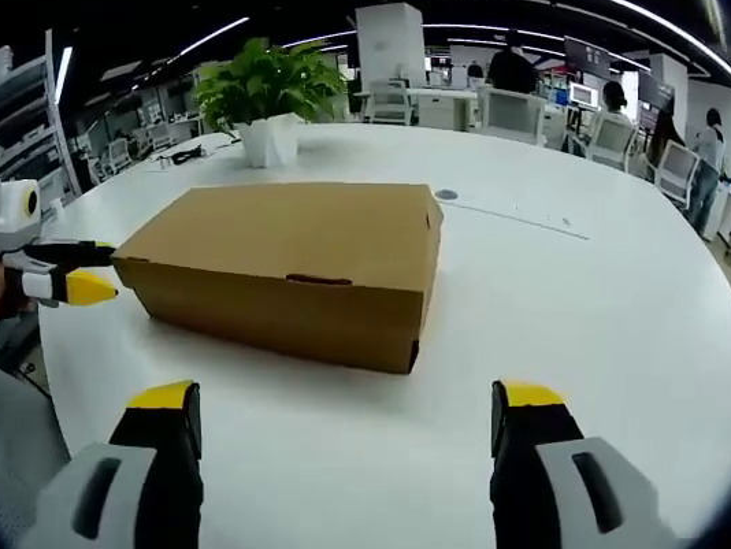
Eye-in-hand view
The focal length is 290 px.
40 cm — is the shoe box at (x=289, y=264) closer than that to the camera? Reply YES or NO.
YES
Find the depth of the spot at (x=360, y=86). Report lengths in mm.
4523 mm, roughly.
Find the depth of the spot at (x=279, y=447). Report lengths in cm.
16.9 cm.
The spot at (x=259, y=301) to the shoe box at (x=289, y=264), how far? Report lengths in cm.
They're about 3.7 cm apart.
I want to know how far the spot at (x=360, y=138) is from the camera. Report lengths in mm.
About 819 mm.
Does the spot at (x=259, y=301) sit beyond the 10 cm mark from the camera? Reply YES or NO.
YES
